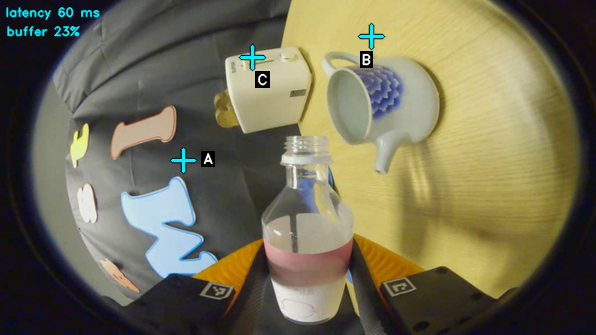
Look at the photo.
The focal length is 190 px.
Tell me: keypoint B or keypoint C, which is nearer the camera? keypoint B
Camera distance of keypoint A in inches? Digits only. 18.1
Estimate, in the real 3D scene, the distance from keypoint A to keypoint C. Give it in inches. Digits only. 14.9
